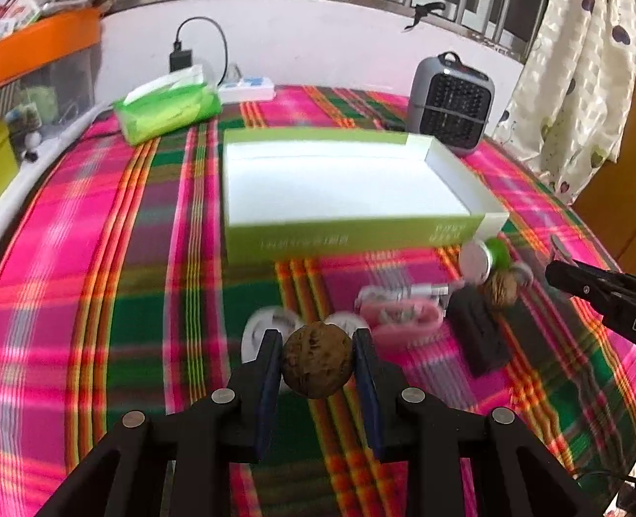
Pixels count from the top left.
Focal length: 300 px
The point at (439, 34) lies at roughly 51.1 centimeters from the camera.
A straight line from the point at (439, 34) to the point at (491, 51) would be 17.0 centimeters long.
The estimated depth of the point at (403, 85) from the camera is 60.2 centimeters.
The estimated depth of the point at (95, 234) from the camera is 20.0 centimeters.
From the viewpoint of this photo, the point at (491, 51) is 54.1 centimeters away.
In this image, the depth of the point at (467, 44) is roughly 52.8 centimeters.
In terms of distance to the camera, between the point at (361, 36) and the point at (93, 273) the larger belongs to the point at (361, 36).
